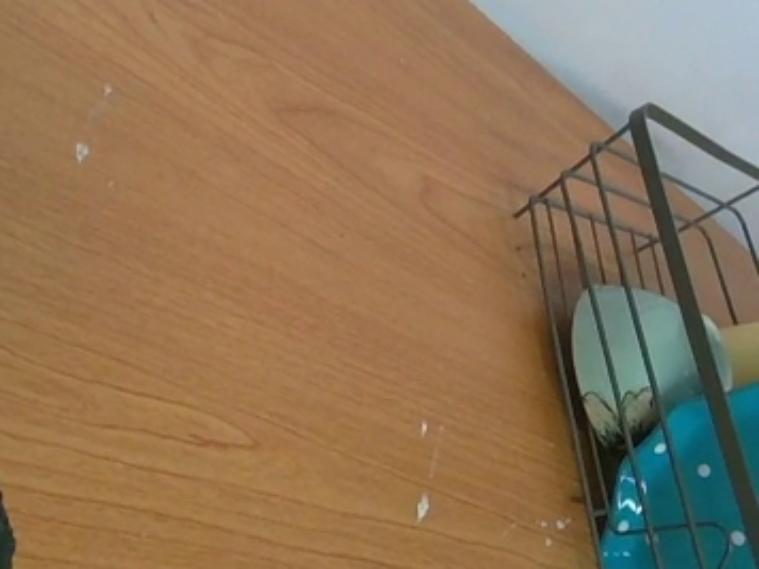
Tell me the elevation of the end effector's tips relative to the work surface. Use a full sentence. The tool tip's height over the work surface is 20 centimeters.
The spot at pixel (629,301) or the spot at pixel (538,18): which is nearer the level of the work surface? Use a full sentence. Of the spot at pixel (629,301) and the spot at pixel (538,18), the spot at pixel (538,18) is lower.
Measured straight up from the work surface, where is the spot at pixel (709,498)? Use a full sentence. The spot at pixel (709,498) is 7 centimeters above the work surface.
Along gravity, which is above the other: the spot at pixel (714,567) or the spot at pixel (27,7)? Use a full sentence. The one that's higher is the spot at pixel (714,567).
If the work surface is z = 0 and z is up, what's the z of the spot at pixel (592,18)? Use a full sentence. Measured up from the work surface, the spot at pixel (592,18) is at 6 centimeters.
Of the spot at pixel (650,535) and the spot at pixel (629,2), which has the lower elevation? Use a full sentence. The one that's lower is the spot at pixel (650,535).
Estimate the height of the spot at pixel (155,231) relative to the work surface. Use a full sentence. Relative to the work surface, the height of the spot at pixel (155,231) is 0 centimeters.
